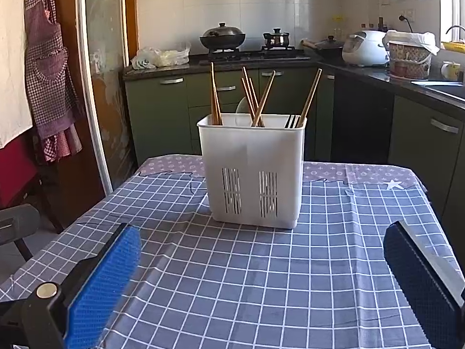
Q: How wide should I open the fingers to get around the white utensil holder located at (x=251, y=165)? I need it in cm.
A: ~13.7 centimeters
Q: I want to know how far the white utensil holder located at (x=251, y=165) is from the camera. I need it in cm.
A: ~40.2 centimeters
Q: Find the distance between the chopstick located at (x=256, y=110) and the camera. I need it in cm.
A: ~43.4 centimeters
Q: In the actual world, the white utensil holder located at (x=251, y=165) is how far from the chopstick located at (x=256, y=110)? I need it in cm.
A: ~8.3 centimeters
